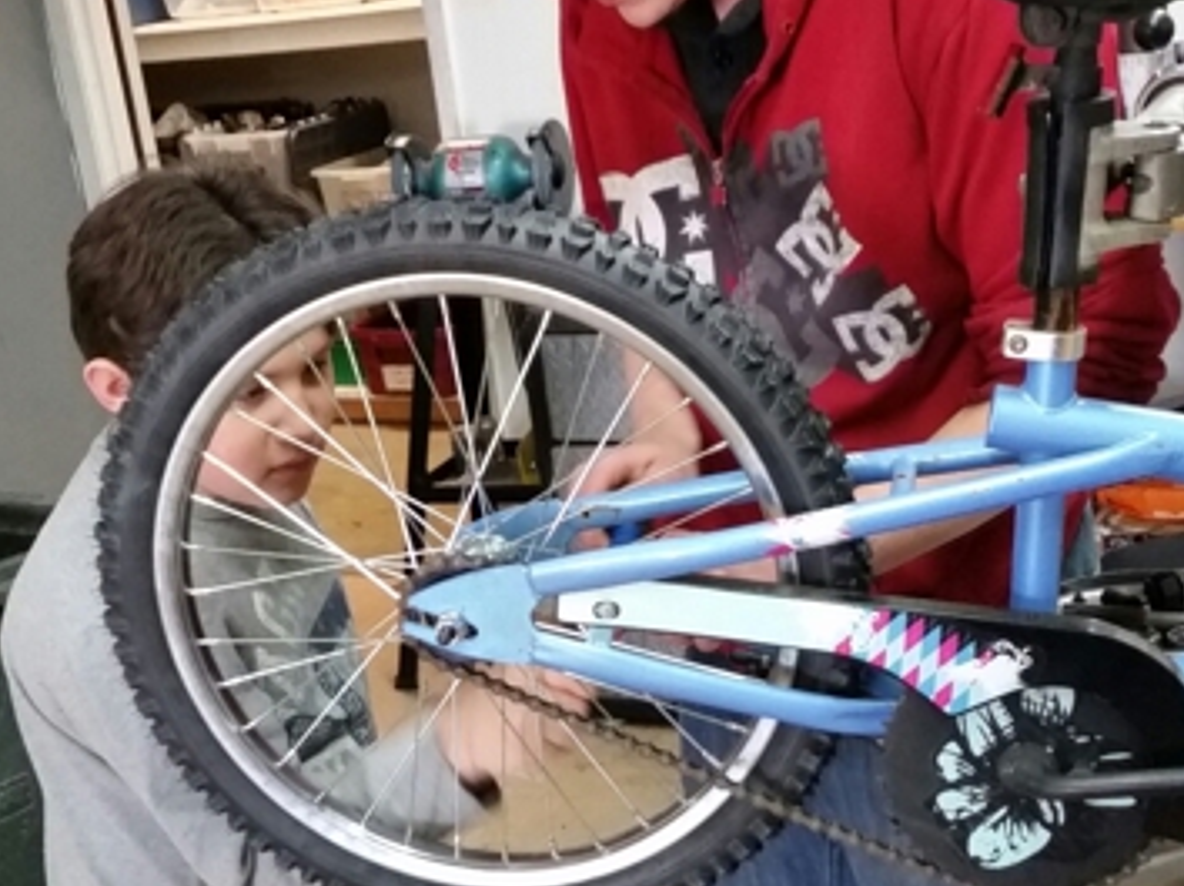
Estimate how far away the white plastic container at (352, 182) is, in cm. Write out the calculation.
Edges: (319, 193), (391, 171)
Actual span ≈ 17.2 cm
Apparent span = √((391 - 319)² + (193 - 171)²) = 75 px
Focal length ≈ 1870 px
Depth = focal length × actual span / apparent span = 1870 × 17.2 / 75 = 428.9 cm
